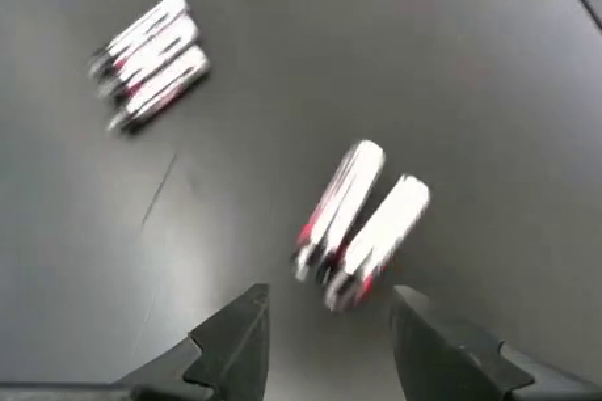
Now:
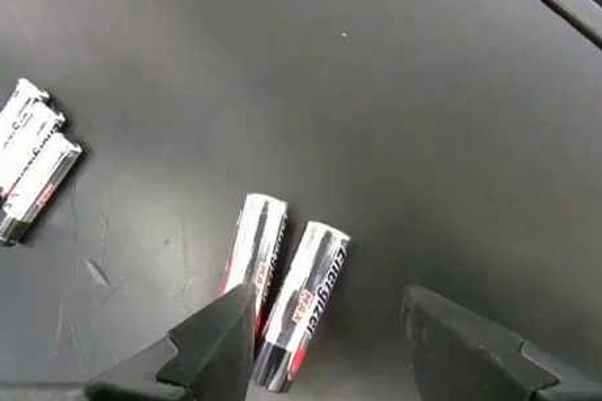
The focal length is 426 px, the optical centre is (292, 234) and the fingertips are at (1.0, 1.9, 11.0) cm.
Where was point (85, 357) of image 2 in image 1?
[164, 250]
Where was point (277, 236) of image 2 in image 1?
[371, 182]
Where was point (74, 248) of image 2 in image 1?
[178, 152]
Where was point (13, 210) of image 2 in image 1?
[132, 106]
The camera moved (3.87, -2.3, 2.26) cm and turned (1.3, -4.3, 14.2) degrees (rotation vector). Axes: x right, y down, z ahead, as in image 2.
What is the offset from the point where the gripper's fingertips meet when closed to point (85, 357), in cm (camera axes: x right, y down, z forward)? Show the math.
Match in image 1: (164, 250)
Lens distortion: small
Corrected for the turn = (164, 250) rotated by (-1.3, 4.3, -14.2) degrees = (206, 286)
Parallax in x = 206 - 85 = 121 px
Pixels from centre = 206 - 292 = -86 px
Depth = (focal length * move right - pixels from centre * move ahead) / parallax = (426 * 3.87 - (-86) * 2.26) / 121 = (1648.62 - (-194.36)) / 121 = 1842.98 / 121 = 15.2 cm
Right of the camera = (x - centre x) * depth / focal length = (85 - 292) * 15.2 / 426 = -7.4 cm
Down from the camera = (y - centre y) * depth / focal length = (357 - 234) * 15.2 / 426 = 4.4 cm
From the fingertips = (right, down, depth) - fingertips = (-7.4, 4.4, 15.2) - (1.0, 1.9, 11.0) = (-8.4, 2.5, 4.2) cm
Would the fingertips close on that exact spot? no
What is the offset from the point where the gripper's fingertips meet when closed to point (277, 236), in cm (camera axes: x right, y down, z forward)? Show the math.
Match in image 1: (371, 182)
Lens distortion: small
Corrected for the turn = (371, 182) rotated by (-1.3, 4.3, -14.2) degrees = (390, 169)
Parallax in x = 390 - 277 = 113 px
Pixels from centre = 390 - 292 = 98 px
Depth = (focal length * move right - pixels from centre * move ahead) / parallax = (426 * 3.87 - 98 * 2.26) / 113 = (1648.62 - 221.48) / 113 = 1427.14 / 113 = 12.6 cm
Right of the camera = (x - centre x) * depth / focal length = (277 - 292) * 12.6 / 426 = -0.4 cm
Down from the camera = (y - centre y) * depth / focal length = (236 - 234) * 12.6 / 426 = 0.1 cm
From the fingertips = (right, down, depth) - fingertips = (-0.4, 0.1, 12.6) - (1.0, 1.9, 11.0) = (-1.4, -1.8, 1.6) cm
Would the fingertips close on that exact spot? no
